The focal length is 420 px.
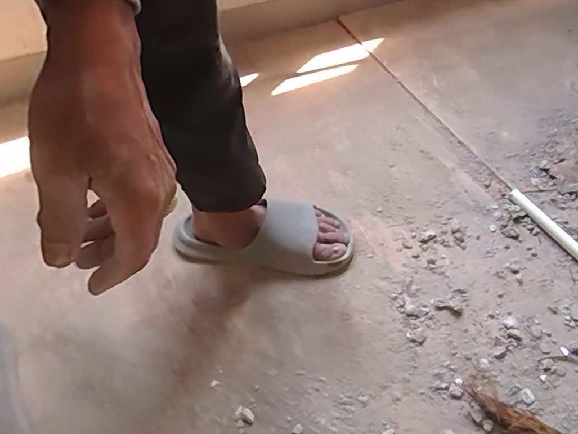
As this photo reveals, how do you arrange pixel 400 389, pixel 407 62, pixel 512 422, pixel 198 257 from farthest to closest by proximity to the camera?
pixel 407 62
pixel 198 257
pixel 400 389
pixel 512 422

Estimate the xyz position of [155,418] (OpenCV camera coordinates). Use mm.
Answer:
(-152, 239, 564)

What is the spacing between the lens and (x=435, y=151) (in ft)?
2.48

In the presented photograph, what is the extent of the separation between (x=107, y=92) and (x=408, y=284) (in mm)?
484

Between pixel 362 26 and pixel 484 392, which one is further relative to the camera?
pixel 362 26

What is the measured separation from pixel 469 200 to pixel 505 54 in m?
0.49

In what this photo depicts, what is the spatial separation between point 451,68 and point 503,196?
15.75 inches

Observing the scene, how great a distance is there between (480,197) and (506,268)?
0.466ft

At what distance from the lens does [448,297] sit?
573mm

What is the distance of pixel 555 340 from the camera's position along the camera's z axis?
517mm

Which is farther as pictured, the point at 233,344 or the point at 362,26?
the point at 362,26

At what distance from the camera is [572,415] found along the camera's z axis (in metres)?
0.47

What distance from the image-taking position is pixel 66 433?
57.3 cm

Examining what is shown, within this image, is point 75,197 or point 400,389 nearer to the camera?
point 75,197

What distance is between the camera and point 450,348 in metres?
0.54

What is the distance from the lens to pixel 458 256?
0.62 meters

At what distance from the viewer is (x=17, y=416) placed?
58.2 centimetres

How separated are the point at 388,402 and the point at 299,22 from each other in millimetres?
925

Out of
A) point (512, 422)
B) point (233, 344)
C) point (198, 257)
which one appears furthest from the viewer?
point (198, 257)

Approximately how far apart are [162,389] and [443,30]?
3.259 feet

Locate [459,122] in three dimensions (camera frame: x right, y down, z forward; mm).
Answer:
(347, -192, 784)

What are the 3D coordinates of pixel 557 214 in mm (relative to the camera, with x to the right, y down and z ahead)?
(448, -2, 625)

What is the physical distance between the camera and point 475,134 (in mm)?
765
